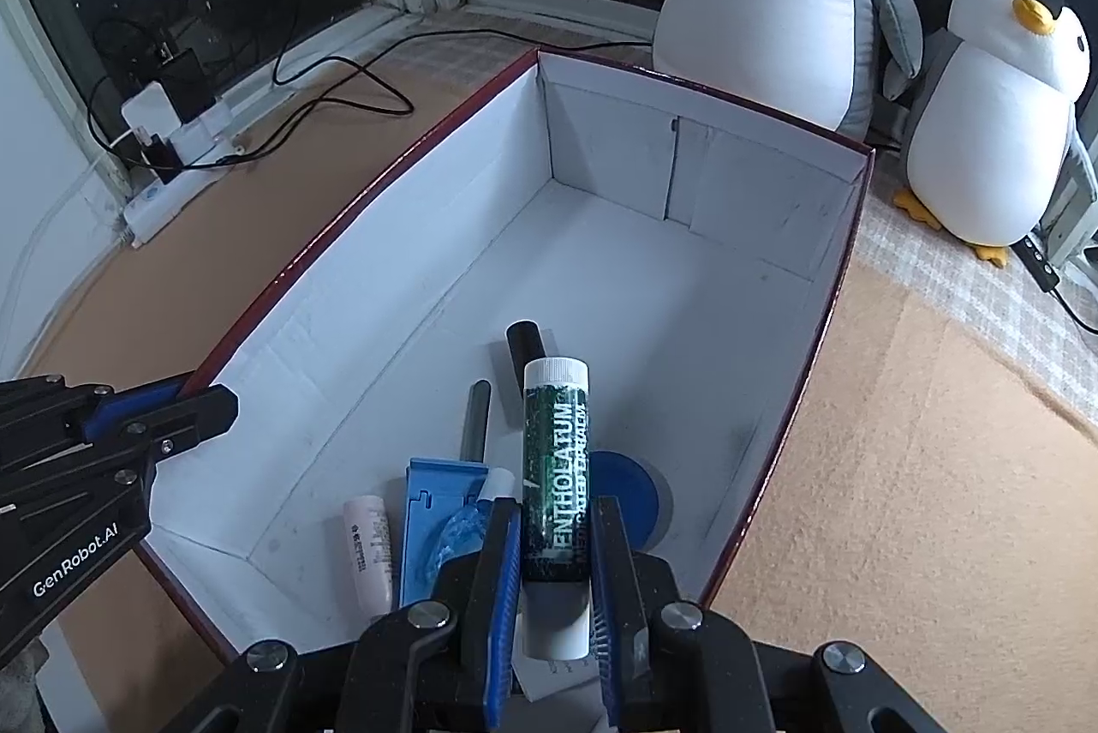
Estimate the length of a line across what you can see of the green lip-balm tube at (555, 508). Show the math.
Physical span ≈ 1.4 cm
Opposite edges: (523, 509), (588, 508)
Span in the image = sqrt((588 - 523)^2 + (509 - 508)^2) = 65 px
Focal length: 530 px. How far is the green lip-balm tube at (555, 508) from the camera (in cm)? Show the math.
Distance = focal length * physical span / span in the image = 530 * 1.4 / 65 = 11.4 cm
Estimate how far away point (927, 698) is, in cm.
17.2
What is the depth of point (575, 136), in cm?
29.9
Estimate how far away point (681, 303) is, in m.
0.285
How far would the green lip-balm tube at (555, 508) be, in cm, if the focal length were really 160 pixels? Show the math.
Distance = focal length * physical span / span in the image = 160 * 1.4 / 65 = 3.4 cm
